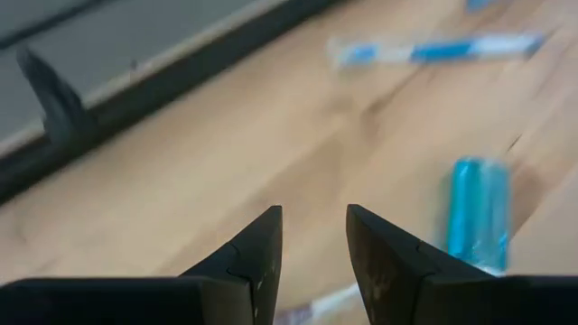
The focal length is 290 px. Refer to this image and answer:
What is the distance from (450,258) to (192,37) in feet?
0.740

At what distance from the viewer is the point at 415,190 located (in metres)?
0.199

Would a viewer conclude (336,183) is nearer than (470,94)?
Yes

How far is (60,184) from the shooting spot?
0.192 meters

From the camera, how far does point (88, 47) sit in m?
0.237

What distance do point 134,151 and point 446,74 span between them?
0.248 metres

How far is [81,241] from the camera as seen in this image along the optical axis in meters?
0.179

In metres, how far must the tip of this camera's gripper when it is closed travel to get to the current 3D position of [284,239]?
0.080

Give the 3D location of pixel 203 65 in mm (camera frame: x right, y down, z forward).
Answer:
(-65, -74, 217)

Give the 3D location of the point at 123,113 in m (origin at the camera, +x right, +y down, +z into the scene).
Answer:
(-0.114, -0.035, 0.198)

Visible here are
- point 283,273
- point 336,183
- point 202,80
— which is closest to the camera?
point 283,273

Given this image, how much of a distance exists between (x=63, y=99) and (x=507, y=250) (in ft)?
0.977

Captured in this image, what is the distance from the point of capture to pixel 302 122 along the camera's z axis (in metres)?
0.216

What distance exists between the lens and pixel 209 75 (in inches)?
8.88

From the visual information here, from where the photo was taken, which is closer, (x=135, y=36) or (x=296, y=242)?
(x=296, y=242)

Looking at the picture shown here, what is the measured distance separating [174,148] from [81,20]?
6.11 inches

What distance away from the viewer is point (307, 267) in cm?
17.8

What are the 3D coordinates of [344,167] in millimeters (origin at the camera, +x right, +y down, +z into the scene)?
(37, 2, 203)

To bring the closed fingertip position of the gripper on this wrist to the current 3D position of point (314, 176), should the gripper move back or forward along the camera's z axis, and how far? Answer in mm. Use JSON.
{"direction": "forward", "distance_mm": 91}

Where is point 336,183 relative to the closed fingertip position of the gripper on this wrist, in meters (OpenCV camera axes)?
(0.021, -0.007, 0.089)

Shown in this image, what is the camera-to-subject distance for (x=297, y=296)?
17.1 cm

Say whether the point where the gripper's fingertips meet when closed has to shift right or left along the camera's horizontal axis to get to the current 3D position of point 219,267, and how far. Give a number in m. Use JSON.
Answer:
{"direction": "left", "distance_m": 0.025}

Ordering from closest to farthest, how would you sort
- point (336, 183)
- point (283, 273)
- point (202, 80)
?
point (283, 273) → point (336, 183) → point (202, 80)

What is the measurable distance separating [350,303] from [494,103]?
19.0cm

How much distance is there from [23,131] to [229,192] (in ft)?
0.434

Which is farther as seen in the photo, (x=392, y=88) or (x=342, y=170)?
(x=392, y=88)

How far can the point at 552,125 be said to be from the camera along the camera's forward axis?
222 mm
